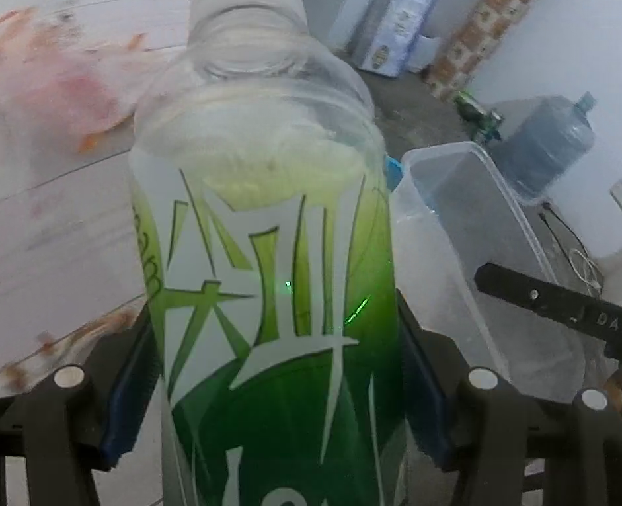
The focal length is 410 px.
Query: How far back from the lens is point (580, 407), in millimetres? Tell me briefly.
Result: 68 millimeters from the camera.
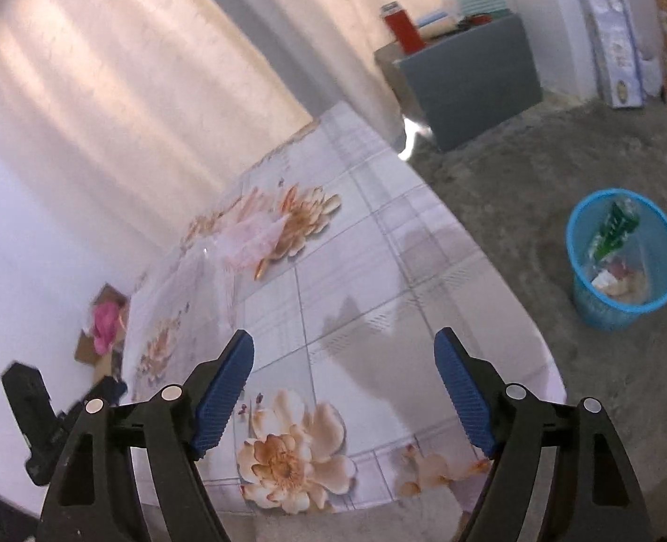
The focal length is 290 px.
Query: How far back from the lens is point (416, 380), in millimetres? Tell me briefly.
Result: 163 millimeters from the camera.
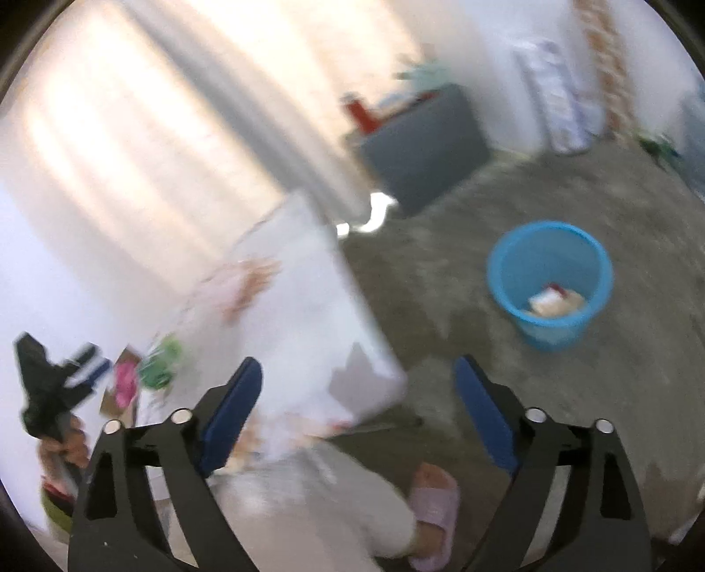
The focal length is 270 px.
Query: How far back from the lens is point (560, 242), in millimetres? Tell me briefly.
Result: 460 millimeters from the camera.
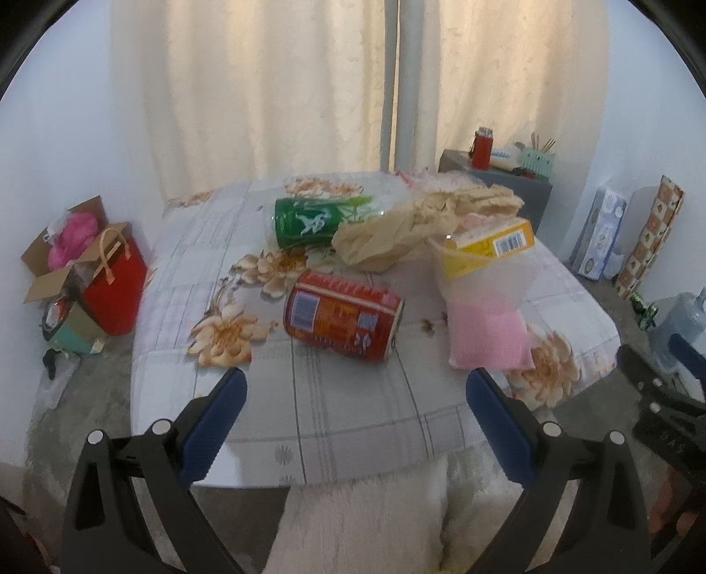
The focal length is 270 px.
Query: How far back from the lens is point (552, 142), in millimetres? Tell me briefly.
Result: 896 millimeters from the camera.
